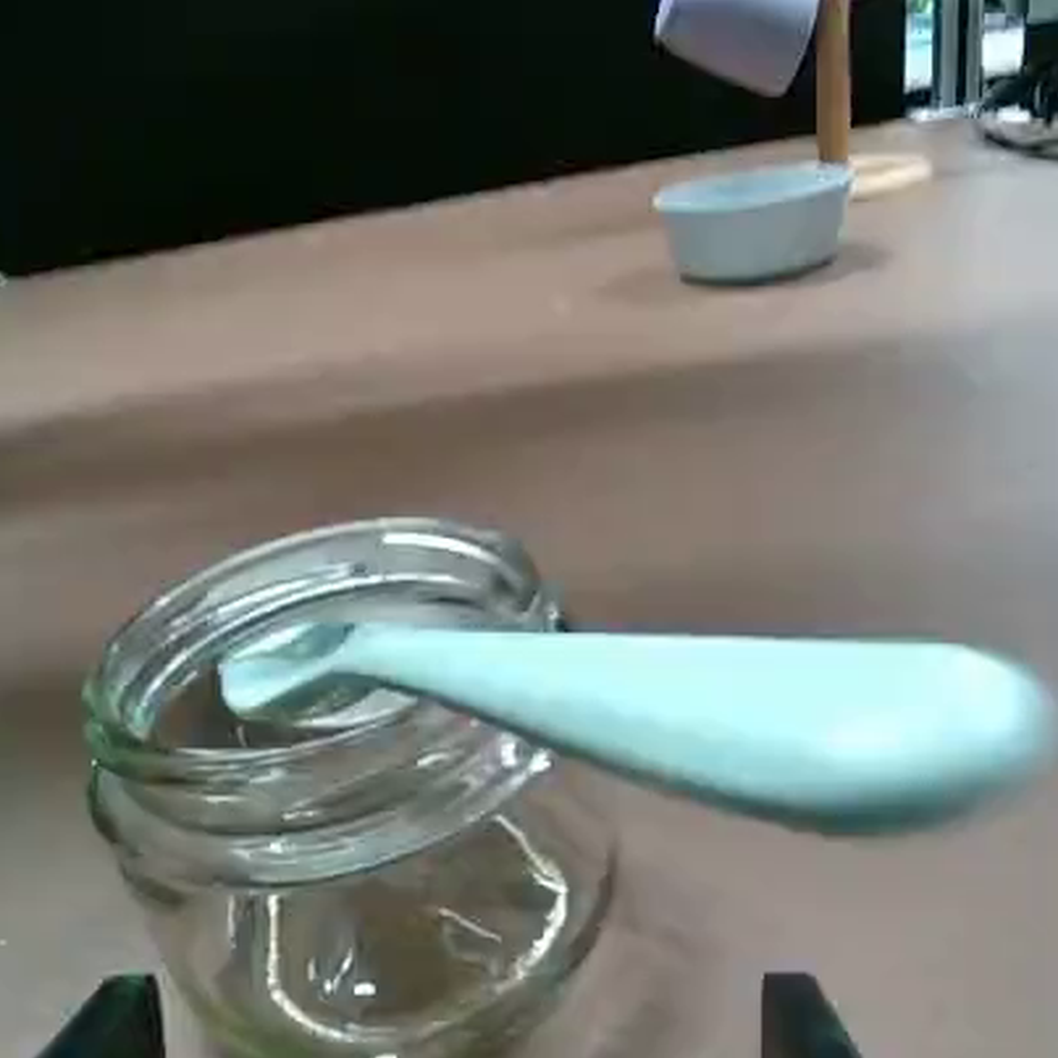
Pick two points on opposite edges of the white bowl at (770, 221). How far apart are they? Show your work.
Actual span: about 10.1 cm
Opposite edges: (670, 239), (844, 211)
Span in pixels = sqrt((844 - 670)^2 + (239 - 211)^2) = 176 px
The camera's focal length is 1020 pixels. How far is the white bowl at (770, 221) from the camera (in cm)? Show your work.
Distance = focal length * actual span / span in pixels = 1020 * 10.1 / 176 = 58.5 cm
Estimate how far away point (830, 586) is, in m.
0.285
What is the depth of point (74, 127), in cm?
108.5
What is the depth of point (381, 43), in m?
1.040
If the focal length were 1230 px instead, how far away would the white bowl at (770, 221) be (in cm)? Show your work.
Distance = focal length * actual span / span in pixels = 1230 * 10.1 / 176 = 70.6 cm
